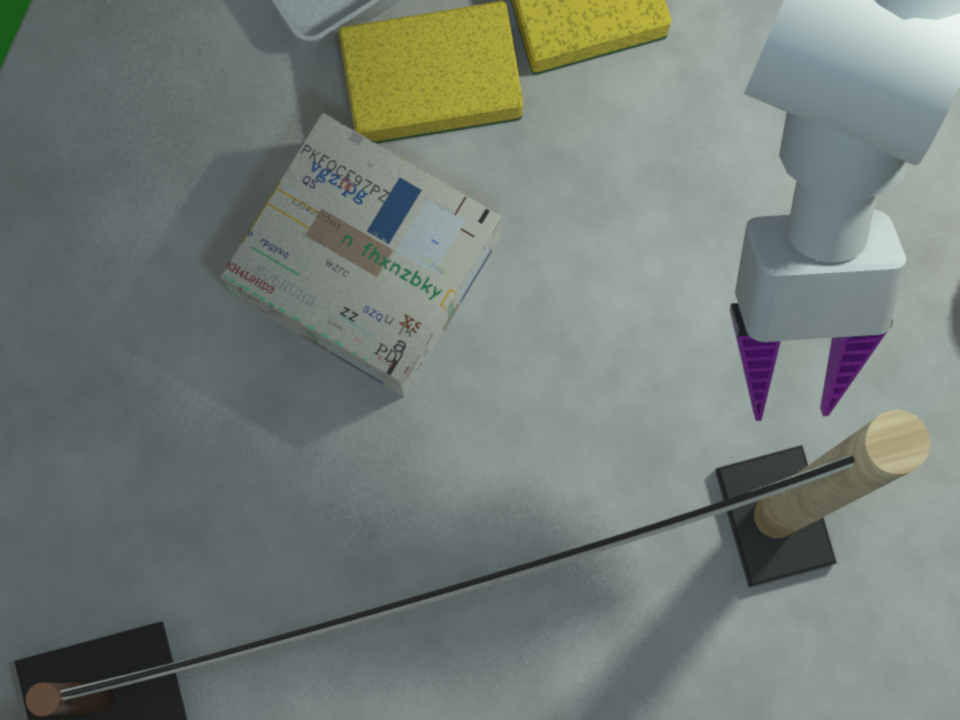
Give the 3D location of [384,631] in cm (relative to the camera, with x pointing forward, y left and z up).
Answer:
(143.4, 6.3, -17.8)

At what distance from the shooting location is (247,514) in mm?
1445

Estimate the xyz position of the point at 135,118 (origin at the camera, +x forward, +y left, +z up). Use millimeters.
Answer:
(1486, 234, 164)

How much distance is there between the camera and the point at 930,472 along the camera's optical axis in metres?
1.448

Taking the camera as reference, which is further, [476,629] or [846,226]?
[476,629]

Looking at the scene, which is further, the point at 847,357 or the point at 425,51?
the point at 425,51

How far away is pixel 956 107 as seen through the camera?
1.485 meters

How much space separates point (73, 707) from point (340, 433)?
0.900 ft

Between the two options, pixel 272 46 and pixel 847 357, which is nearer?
pixel 847 357

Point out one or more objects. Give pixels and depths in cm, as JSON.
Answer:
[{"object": "sponge", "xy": [432, 73], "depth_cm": 145.0}]

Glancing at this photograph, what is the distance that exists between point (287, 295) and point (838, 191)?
1.369ft

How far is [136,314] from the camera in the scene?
57.71 inches

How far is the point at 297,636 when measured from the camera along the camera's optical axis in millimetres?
1285

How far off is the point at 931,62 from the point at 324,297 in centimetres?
48.1

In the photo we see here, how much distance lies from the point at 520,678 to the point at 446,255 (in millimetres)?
281

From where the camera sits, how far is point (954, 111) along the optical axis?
58.44 inches

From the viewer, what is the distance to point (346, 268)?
1398mm

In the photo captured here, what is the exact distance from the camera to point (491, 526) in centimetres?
144.4
